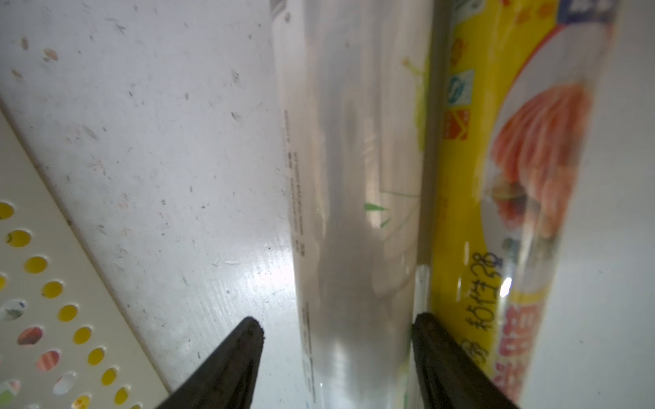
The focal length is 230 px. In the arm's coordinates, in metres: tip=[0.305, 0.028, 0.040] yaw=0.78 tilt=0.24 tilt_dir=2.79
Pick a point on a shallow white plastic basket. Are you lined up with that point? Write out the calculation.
Shallow white plastic basket: pixel (73, 361)
Spot straight below the gripper: (338, 284)
Offset right in the picture ≈ -0.141 m
Offset up in the picture ≈ -0.037 m
Picture right, in the arm's axes = (cos(yaw), sin(yaw)) = (cos(0.78), sin(0.78)) = (0.711, 0.703)
Picture up, in the arm's axes = (-sin(yaw), cos(yaw)) = (-0.703, 0.711)
Move = offset right × picture right + offset up × picture up = -0.141 × (0.711, 0.703) + (-0.037) × (-0.703, 0.711) = (-0.074, -0.125) m
New position = tip + move = (0.305, 0.028) + (-0.074, -0.125) = (0.231, -0.097) m
Distance to move = √((-0.074)² + (-0.125)²) = 0.145 m
Lined up (within 0.02 m)? 0.145 ≥ 0.02, so no
